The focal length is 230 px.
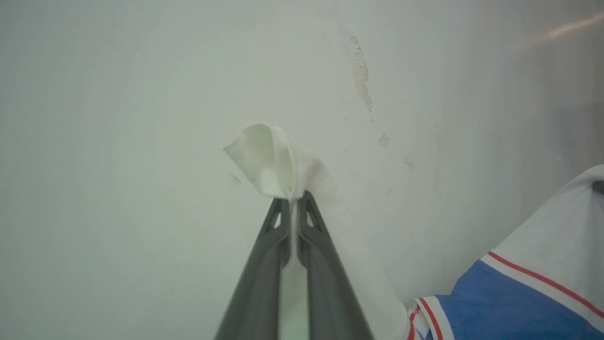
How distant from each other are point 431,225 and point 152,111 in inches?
13.88

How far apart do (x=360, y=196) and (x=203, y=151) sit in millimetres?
184

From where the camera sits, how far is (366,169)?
0.300m

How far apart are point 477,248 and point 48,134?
0.531m

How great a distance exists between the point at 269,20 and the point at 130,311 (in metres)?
0.336

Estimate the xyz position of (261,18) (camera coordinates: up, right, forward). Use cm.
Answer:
(17.9, -4.8, 28.6)

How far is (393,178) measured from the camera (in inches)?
12.31

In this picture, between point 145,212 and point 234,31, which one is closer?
point 145,212

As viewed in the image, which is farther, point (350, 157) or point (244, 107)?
point (350, 157)

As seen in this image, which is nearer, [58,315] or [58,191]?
[58,315]

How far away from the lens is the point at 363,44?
1.111 ft

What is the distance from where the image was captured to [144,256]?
20.3 centimetres

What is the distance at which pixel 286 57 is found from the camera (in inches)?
11.19

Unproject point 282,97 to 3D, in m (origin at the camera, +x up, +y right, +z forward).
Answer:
(0.077, -0.021, 0.272)

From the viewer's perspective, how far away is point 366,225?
0.270 meters

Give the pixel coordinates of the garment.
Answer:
(509, 302)

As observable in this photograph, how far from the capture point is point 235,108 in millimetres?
252

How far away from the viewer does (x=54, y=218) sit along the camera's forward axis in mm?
207
